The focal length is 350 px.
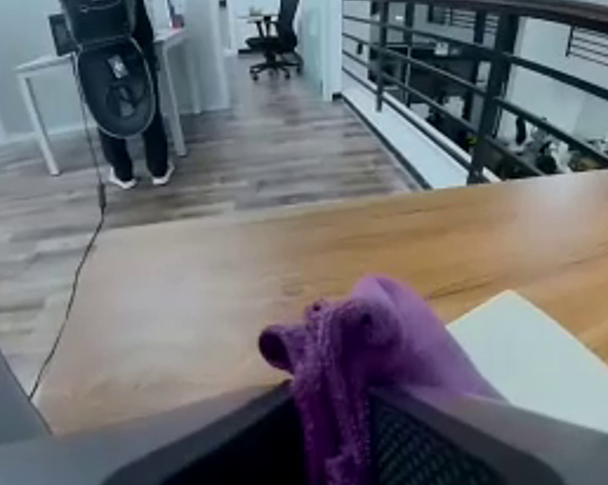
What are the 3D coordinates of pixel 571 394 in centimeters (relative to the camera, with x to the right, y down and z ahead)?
(10.5, 6.3, 11.5)

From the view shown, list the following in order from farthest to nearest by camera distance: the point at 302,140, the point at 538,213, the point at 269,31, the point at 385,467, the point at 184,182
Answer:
the point at 269,31 > the point at 302,140 > the point at 184,182 > the point at 538,213 > the point at 385,467

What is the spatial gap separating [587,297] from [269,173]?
202.6 cm

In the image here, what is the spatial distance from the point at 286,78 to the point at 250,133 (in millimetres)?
1732

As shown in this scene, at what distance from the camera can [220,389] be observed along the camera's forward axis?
20.3 centimetres

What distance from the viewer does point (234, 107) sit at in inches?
127.40

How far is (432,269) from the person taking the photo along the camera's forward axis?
268 millimetres

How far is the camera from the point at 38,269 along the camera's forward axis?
152.4 cm

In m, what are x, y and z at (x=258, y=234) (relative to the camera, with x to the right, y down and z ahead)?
(-0.041, -0.007, 0.318)

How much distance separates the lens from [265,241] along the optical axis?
12.23 inches

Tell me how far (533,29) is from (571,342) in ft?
21.118

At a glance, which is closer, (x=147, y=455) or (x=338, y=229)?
(x=147, y=455)

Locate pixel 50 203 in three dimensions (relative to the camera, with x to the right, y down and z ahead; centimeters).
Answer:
(-158.3, -21.8, 199.0)

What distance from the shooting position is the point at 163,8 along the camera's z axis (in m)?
2.432

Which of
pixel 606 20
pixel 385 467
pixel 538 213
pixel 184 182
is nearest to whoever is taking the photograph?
pixel 385 467

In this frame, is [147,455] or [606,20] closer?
[147,455]

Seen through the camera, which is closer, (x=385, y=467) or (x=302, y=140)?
(x=385, y=467)

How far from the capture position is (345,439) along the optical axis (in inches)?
4.01

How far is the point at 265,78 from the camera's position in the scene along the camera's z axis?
13.386ft

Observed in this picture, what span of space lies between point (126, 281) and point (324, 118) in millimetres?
2826

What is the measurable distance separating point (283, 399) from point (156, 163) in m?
2.147

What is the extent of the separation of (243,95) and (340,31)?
1.194 metres

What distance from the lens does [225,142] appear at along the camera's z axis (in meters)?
2.563
